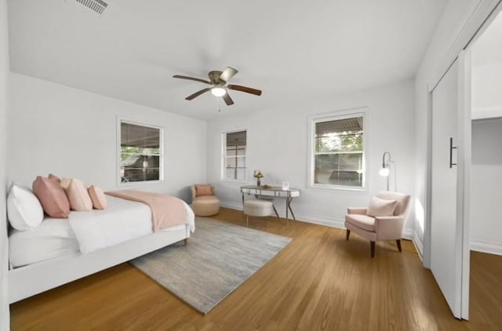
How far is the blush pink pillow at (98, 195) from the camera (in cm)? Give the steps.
Endpoints: (93, 184), (102, 209)
True span ≈ 31.9 cm
Span in the image = √((102 - 93)² + (209 - 184)²) = 27 px
Focal length ≈ 190 px
Distance from the camera = focal length × true span / span in the image = 190 × 31.9 / 27 = 224.5 cm
